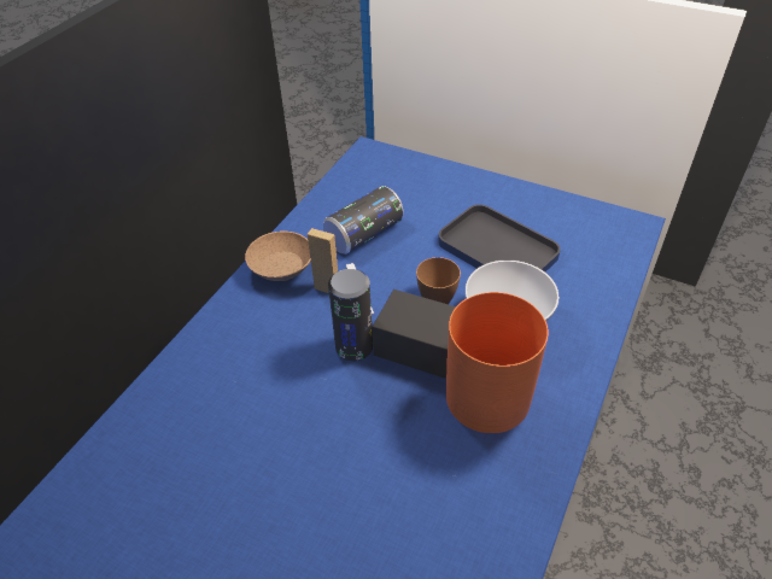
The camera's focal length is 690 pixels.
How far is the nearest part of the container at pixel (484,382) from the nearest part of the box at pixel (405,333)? ~0.006 metres
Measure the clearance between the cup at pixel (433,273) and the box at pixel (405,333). ~0.027 metres
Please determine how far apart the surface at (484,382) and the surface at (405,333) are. ~0.149 metres
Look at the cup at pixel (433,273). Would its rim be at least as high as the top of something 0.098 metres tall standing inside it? no
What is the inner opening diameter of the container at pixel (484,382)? ~0.112 metres
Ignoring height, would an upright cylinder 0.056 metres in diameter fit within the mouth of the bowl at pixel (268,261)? yes
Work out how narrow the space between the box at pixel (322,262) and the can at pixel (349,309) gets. ~0.081 metres
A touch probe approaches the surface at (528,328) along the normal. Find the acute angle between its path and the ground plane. ~1 degree
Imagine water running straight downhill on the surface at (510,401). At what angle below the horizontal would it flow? ~89 degrees
